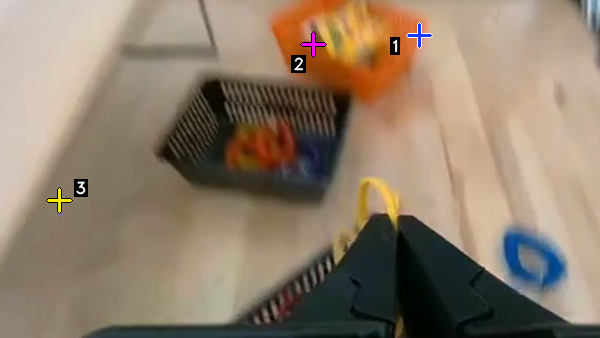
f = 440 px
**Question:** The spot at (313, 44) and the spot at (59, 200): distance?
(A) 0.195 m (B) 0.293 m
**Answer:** (B) 0.293 m

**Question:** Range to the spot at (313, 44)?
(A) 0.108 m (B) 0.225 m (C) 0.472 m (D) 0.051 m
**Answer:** (C) 0.472 m

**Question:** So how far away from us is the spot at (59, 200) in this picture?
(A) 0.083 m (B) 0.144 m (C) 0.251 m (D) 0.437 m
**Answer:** (D) 0.437 m

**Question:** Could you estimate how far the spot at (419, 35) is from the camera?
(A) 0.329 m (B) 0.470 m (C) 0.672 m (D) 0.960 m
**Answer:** (B) 0.470 m

